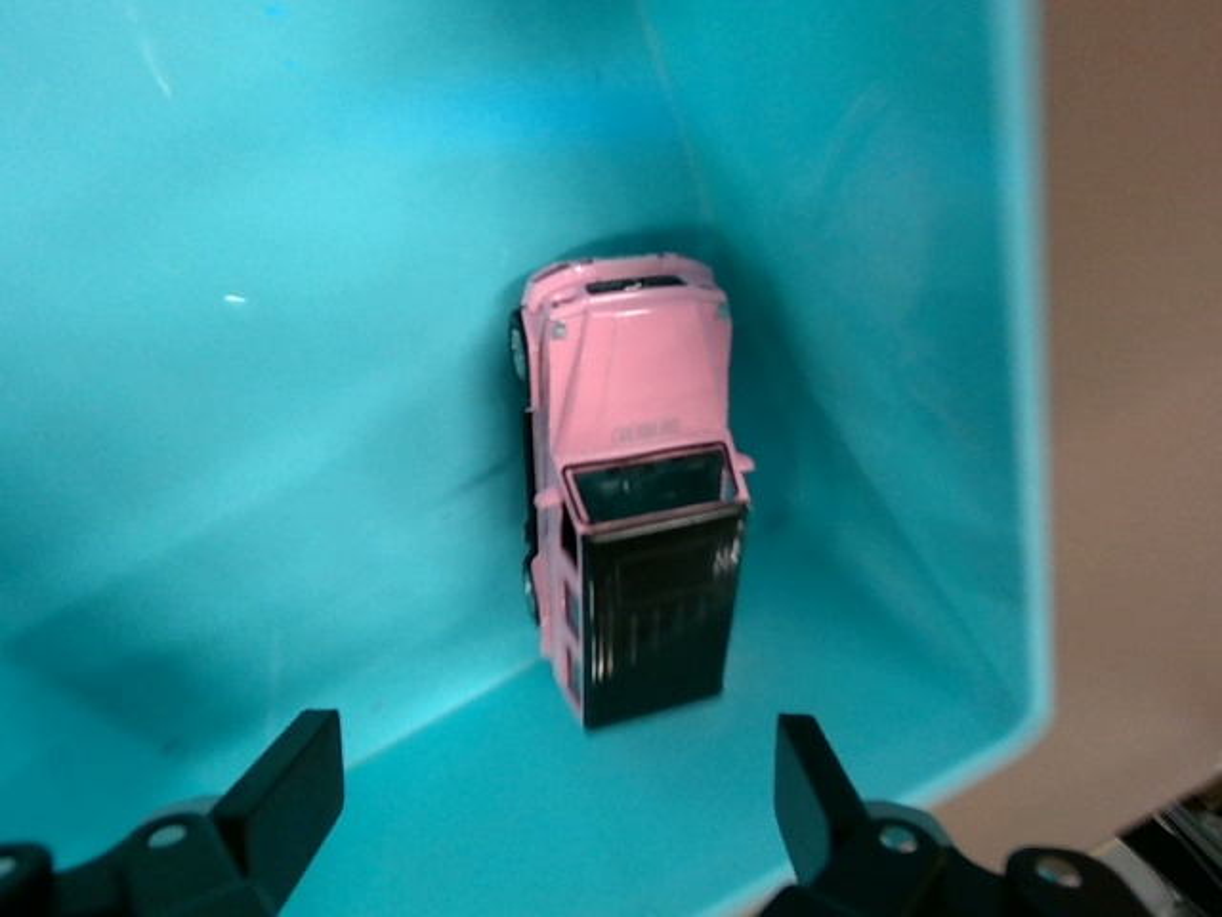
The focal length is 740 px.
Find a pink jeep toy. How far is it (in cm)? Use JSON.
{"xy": [638, 497], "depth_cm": 19.3}
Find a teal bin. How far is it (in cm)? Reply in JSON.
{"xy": [281, 211], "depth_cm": 17.5}
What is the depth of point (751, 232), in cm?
20.0
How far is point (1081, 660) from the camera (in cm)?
42.4
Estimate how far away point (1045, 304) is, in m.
0.266
